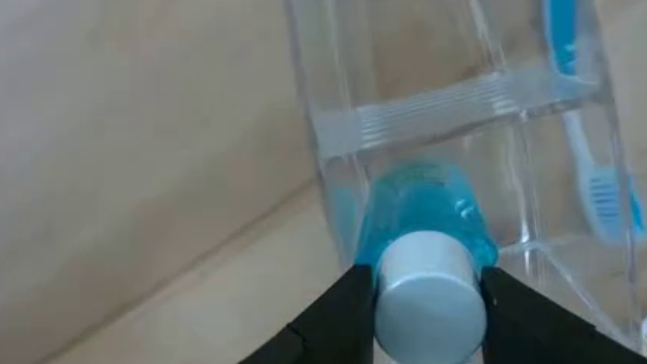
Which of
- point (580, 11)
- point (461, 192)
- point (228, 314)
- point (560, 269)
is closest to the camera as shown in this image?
point (461, 192)

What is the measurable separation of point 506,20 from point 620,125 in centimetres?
5.9

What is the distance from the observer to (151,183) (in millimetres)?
204

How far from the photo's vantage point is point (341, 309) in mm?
82

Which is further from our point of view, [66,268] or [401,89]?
[66,268]

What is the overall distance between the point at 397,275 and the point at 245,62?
0.119 metres

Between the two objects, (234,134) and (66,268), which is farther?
(66,268)

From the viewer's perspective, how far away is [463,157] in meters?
0.187

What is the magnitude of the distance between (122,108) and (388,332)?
147 mm

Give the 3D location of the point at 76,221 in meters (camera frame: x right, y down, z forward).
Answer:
(-0.099, 0.016, 0.212)

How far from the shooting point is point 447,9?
6.86 inches

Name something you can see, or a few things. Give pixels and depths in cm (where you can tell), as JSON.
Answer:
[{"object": "clear tumbler", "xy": [452, 135]}, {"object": "blue toothpaste tube", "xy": [414, 228], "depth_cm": 11.6}]

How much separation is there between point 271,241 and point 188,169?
0.043m

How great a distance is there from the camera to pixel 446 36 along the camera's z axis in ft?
0.579

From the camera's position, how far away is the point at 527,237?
7.55 inches

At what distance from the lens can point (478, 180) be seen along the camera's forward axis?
0.188 meters

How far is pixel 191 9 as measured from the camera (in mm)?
185

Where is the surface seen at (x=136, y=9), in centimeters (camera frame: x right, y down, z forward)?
(-6.6, -6.1, 18.7)
